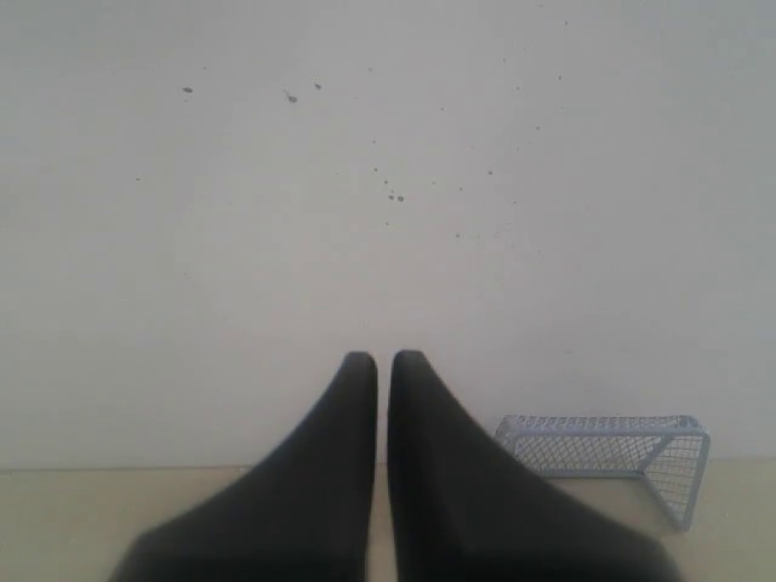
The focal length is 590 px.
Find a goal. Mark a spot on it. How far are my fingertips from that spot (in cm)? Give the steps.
Where the fingertips would meet: pixel (393, 423), depth ≈ 12.0 cm
Goal: pixel (606, 458), depth ≈ 69.8 cm
Ahead = object depth - fingertip depth = 69.8 - 12.0 = 57.8 cm
Right of the fingertips ≈ 25.5 cm
Down from the fingertips ≈ 19.4 cm
Total distance = √(ahead² + right² + down²) = √(57.8² + 25.5² + 19.4²) = 66.1 cm
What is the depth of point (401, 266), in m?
0.62
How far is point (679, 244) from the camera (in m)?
0.64
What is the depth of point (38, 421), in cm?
64.9
